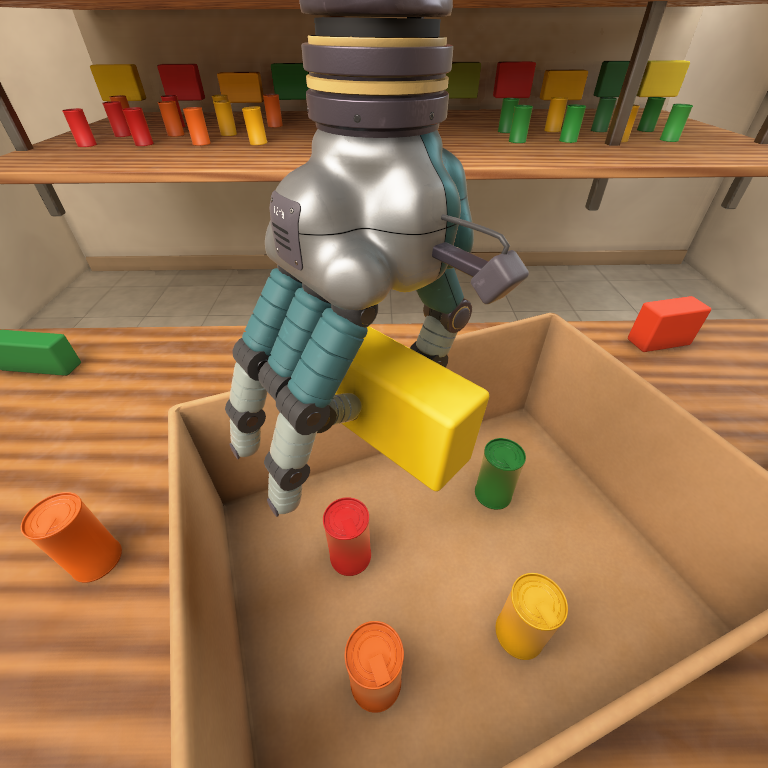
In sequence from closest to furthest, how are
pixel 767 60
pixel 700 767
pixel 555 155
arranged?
pixel 700 767 < pixel 555 155 < pixel 767 60

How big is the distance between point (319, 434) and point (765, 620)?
50.6 cm

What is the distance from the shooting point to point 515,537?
59.4 centimetres

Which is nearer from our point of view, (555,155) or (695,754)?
(695,754)

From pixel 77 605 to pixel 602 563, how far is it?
2.304 ft

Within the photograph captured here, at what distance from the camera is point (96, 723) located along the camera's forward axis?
447 millimetres

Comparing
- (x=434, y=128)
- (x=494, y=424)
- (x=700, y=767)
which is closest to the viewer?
(x=434, y=128)

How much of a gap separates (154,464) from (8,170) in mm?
1230

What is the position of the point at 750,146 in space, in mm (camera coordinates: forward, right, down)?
(1458, 1299, -842)

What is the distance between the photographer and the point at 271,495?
322 millimetres

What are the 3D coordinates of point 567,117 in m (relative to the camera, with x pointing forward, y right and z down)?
(1.476, 0.658, -0.956)

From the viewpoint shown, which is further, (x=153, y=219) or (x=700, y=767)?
(x=153, y=219)

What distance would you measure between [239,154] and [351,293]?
1.449 metres

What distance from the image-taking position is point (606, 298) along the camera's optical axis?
2536 mm

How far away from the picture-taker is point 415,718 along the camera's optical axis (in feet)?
1.446

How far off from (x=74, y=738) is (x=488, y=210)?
2890 millimetres

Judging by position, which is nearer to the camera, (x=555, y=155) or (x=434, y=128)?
(x=434, y=128)

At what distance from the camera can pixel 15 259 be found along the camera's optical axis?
2299 mm

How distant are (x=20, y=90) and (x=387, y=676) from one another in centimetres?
326.9

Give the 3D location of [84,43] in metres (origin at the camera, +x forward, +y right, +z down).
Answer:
(2.098, -1.527, -1.736)

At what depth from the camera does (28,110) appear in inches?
89.82

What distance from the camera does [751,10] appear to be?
2.061m

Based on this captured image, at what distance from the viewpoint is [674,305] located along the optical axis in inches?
35.47
